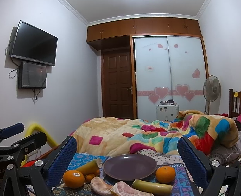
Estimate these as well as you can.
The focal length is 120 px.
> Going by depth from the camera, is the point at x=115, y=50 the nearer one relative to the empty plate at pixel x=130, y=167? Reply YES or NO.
NO
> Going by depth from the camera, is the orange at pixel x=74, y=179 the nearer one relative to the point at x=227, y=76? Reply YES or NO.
YES
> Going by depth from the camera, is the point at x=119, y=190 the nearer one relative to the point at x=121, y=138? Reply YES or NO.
YES
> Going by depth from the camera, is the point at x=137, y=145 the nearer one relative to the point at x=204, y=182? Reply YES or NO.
NO
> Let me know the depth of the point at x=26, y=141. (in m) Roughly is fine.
~0.10 m
